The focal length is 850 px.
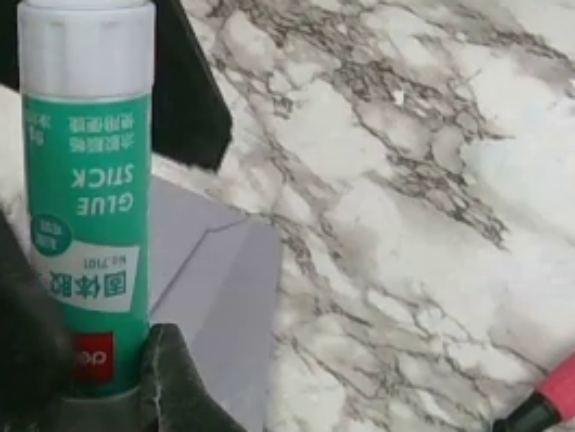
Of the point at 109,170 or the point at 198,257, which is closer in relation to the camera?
the point at 109,170

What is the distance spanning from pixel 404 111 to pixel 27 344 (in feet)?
1.239

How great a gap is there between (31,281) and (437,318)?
342 millimetres

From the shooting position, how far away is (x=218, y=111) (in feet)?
0.545

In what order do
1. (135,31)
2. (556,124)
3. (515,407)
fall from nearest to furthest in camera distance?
(135,31), (515,407), (556,124)

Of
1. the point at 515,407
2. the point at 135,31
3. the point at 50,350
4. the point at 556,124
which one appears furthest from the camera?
the point at 556,124

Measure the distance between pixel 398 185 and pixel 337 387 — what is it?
0.344 ft

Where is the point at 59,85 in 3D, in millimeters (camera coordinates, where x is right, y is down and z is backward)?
(-31, -18, -112)

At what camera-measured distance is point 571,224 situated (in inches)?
16.95

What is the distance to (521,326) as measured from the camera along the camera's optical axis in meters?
0.413

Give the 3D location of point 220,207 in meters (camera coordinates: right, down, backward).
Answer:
(-0.035, -0.004, -0.431)

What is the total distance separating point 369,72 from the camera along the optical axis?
1.498 feet

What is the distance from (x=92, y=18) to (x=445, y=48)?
372 millimetres

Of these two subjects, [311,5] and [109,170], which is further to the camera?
[311,5]

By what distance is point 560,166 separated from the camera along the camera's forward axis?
1.445 ft

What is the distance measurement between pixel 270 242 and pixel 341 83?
3.70 inches

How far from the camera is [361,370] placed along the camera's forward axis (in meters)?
0.405

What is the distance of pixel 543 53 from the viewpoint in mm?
461

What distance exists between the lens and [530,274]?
1.384 ft

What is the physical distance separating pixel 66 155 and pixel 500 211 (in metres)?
0.343

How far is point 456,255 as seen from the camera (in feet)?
1.394

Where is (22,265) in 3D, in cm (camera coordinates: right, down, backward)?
(-2.8, 0.5, -8.9)

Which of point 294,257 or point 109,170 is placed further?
point 294,257
